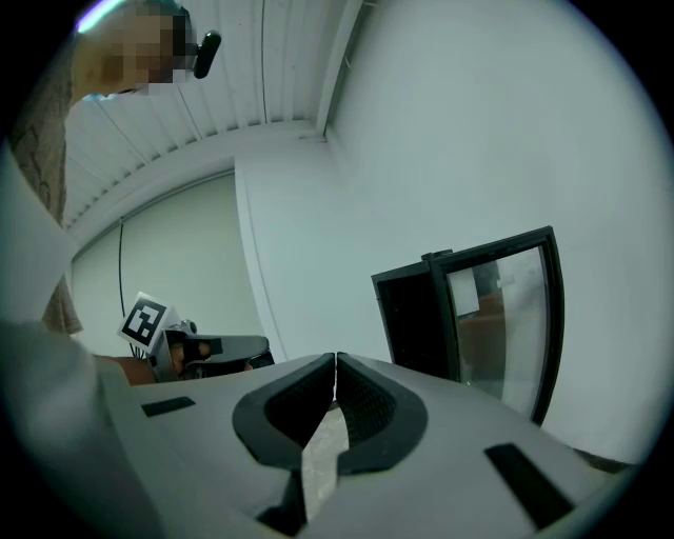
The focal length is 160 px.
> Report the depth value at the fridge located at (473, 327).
around 32.5 cm
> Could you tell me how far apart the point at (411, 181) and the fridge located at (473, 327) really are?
around 84.5 cm
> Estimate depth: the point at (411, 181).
around 82.5 cm
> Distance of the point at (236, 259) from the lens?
around 133.3 cm
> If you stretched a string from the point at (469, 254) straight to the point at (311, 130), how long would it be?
around 213.9 cm
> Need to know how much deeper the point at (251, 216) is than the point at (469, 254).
around 98.5 cm
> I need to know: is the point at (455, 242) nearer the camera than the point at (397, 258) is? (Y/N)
Y
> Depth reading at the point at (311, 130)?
around 153.0 cm
